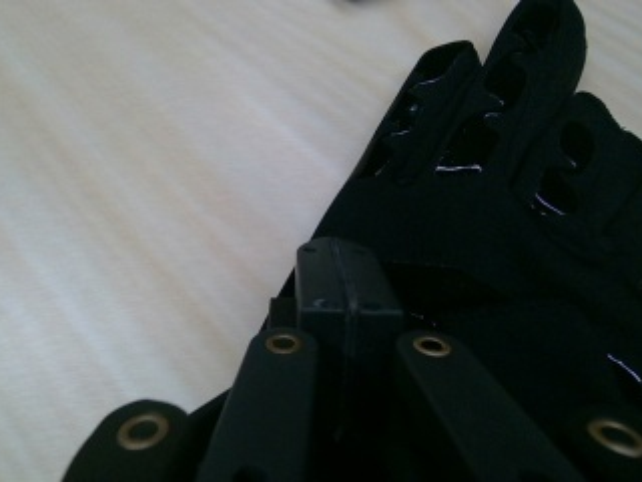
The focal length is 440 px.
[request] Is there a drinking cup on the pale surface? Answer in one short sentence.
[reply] No, there is no drinking cup in view.
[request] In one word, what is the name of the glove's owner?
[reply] Unknown
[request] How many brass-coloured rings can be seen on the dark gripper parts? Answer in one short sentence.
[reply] There are four brass-coloured rings in view.
[request] So how far away from us is the spot at 630,115 in this picture in cm? Answer in JSON.
[reply] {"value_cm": 14.0}
